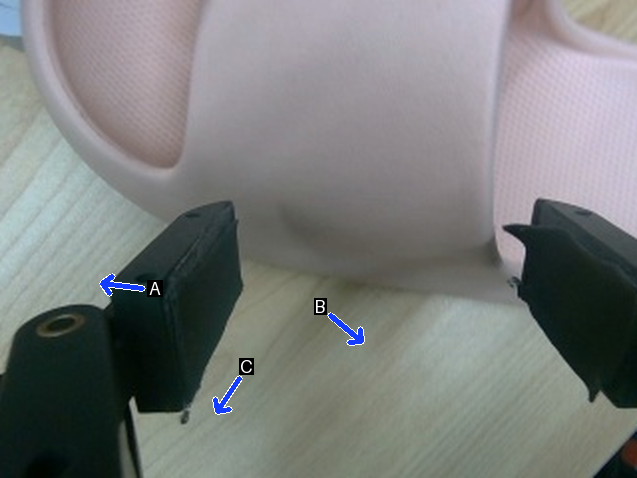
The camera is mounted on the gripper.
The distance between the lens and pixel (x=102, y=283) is 15.8 cm.
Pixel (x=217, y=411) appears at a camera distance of 15.6 cm.
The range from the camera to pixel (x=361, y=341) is 15.5 cm.
